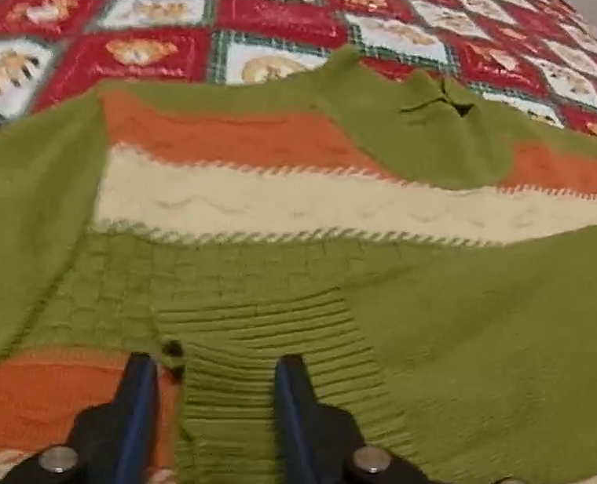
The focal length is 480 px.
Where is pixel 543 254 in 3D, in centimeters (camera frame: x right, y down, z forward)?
(11.8, 0.6, 20.9)

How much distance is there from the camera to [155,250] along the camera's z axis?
162 millimetres

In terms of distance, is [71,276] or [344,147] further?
[344,147]

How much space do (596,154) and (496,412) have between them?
0.799 feet

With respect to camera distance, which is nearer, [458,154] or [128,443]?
[128,443]

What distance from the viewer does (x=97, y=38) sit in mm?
275

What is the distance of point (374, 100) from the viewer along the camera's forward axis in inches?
10.17

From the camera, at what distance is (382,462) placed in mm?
78

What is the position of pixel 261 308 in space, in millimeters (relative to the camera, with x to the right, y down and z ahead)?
(-12, 22, 155)

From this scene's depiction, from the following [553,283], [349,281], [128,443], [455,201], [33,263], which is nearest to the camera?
[128,443]

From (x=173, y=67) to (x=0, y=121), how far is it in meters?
0.10

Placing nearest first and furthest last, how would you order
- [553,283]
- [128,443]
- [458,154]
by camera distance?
1. [128,443]
2. [553,283]
3. [458,154]

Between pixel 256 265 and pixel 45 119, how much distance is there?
0.12 metres

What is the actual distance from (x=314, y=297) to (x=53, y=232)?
9.6 cm

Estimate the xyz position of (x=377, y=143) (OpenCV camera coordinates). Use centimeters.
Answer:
(4.1, -5.0, 23.9)

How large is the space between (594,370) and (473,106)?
6.96 inches

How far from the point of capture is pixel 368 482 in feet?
0.24

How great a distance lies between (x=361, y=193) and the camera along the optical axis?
0.21 metres

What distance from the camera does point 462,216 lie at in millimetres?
217

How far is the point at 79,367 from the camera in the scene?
0.12 meters

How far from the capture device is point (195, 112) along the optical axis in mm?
220

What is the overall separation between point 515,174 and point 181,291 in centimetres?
20.1

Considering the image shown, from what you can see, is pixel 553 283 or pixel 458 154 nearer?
pixel 553 283
